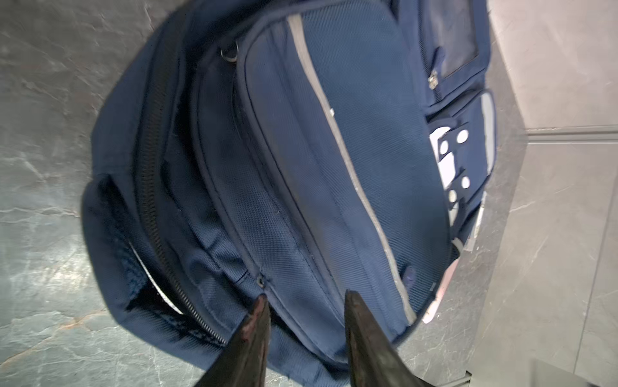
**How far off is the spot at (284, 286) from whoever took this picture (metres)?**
Around 0.141 metres.

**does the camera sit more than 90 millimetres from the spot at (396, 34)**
Yes.

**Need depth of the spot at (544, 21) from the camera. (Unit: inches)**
Around 16.8 inches.

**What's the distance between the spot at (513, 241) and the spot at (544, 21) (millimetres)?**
Around 557 millimetres.

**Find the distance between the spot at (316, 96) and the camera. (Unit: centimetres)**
Around 13.9 centimetres.

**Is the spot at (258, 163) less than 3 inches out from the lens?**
No.

